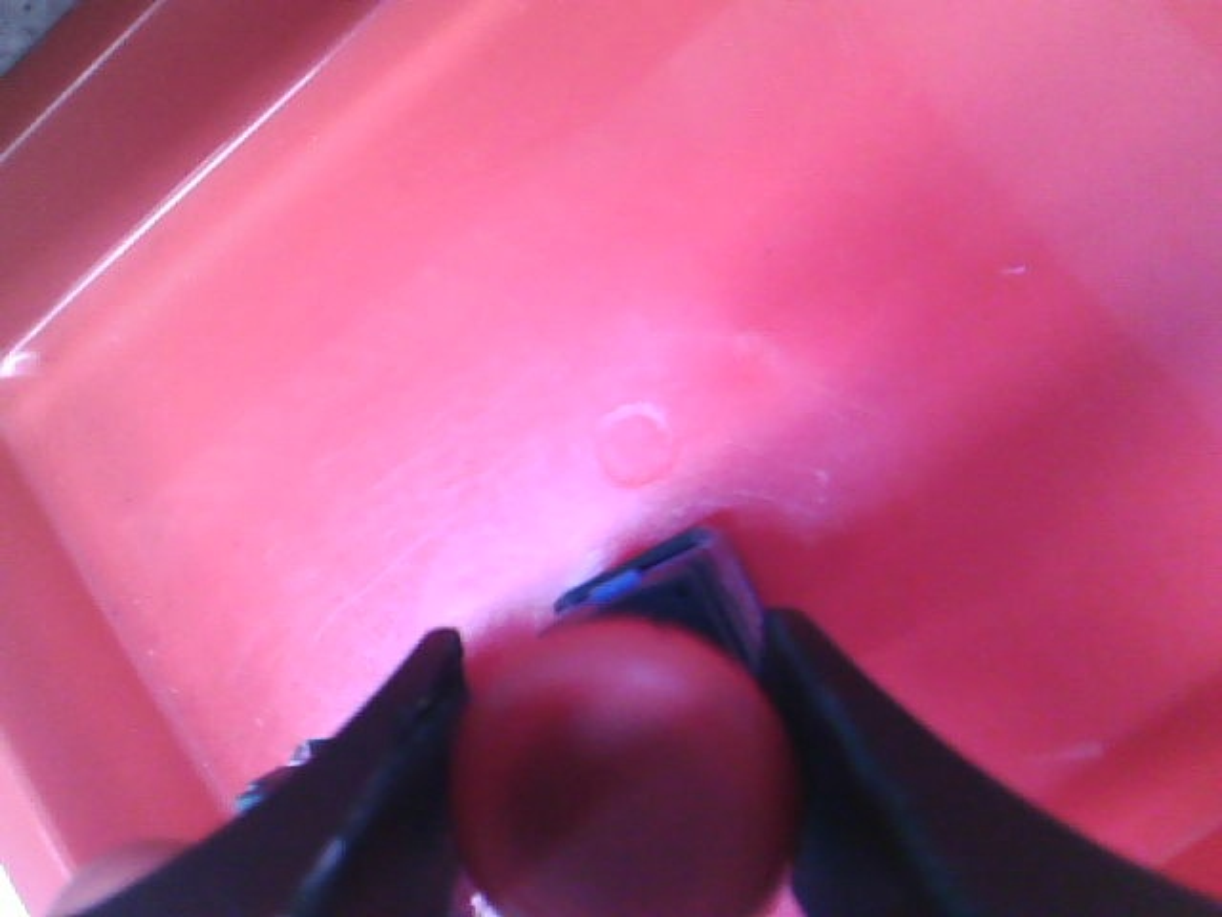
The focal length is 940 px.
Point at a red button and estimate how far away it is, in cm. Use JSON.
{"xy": [623, 765], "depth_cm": 8.9}
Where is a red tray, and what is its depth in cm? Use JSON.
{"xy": [382, 344], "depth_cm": 19.4}
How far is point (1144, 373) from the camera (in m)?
0.160
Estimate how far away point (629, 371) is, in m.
0.181
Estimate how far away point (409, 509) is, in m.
0.190
